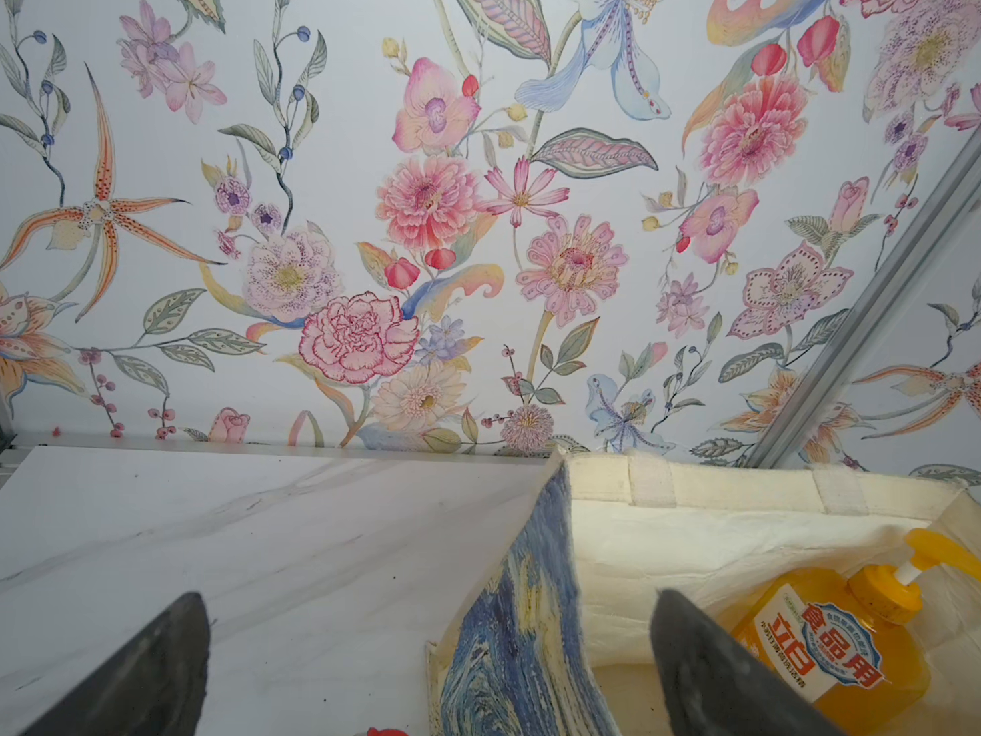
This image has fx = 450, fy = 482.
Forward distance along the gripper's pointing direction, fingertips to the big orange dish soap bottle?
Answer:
Counting only the direction the gripper points, the big orange dish soap bottle is ahead of the jaw tips by 155 millimetres.
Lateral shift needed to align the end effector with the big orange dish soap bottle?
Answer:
The left-right offset of the big orange dish soap bottle with respect to the end effector is 295 millimetres to the right.
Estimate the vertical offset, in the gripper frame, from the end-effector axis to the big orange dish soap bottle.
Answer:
In the eye-in-hand camera, the up/down gap between the gripper's aim and the big orange dish soap bottle is 231 millimetres down.
